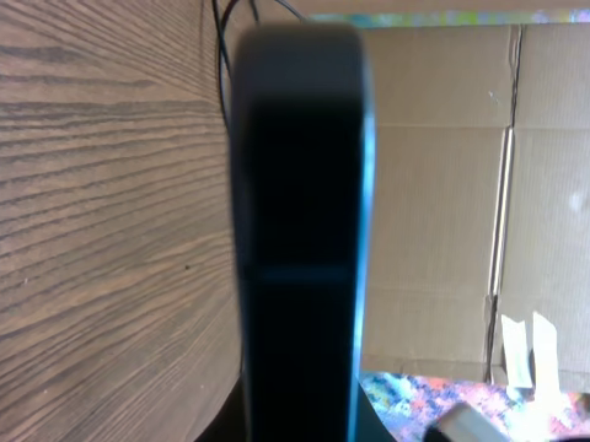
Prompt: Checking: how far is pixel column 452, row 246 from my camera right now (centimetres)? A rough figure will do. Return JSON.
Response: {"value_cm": 93}

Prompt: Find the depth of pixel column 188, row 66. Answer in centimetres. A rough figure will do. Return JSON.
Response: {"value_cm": 32}

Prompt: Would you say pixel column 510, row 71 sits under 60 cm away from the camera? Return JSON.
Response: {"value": false}

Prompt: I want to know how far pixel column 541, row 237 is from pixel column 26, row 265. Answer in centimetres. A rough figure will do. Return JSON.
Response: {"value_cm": 98}

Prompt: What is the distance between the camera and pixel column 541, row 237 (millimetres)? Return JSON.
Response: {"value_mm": 889}

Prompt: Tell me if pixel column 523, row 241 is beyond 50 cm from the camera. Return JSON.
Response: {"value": true}

